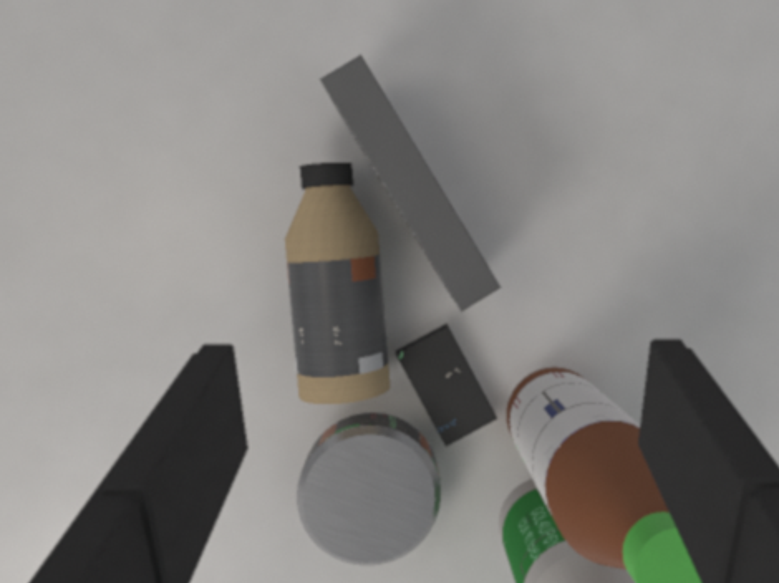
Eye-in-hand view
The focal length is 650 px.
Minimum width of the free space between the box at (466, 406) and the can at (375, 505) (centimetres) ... 0.9
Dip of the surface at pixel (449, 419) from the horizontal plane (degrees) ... 0
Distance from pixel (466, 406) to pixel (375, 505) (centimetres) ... 7.9
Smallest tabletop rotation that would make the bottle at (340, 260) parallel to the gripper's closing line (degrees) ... 86
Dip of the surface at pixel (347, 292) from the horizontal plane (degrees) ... 18
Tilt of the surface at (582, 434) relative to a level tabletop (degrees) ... 90
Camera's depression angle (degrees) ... 84
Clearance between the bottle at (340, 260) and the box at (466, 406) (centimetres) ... 0.8
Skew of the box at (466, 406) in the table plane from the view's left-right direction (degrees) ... 62
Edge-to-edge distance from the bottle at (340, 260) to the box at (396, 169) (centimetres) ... 0.9
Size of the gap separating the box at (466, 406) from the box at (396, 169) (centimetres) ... 1.9
